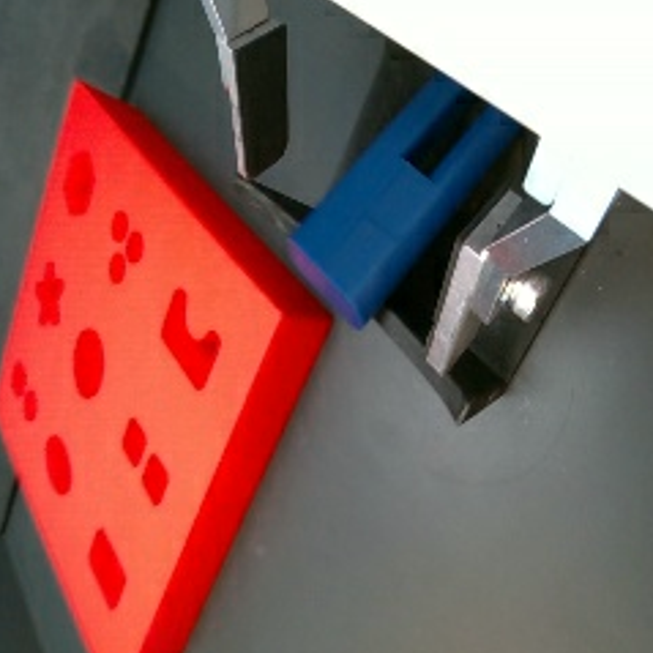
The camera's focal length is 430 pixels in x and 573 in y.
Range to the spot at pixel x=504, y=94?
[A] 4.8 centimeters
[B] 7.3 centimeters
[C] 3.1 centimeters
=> [B] 7.3 centimeters
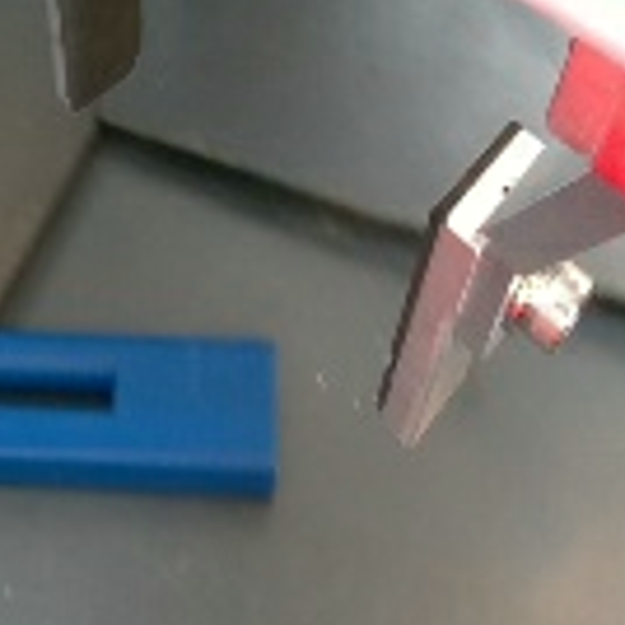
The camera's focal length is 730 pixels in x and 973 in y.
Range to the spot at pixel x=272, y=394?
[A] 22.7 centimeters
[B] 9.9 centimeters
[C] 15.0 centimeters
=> [A] 22.7 centimeters
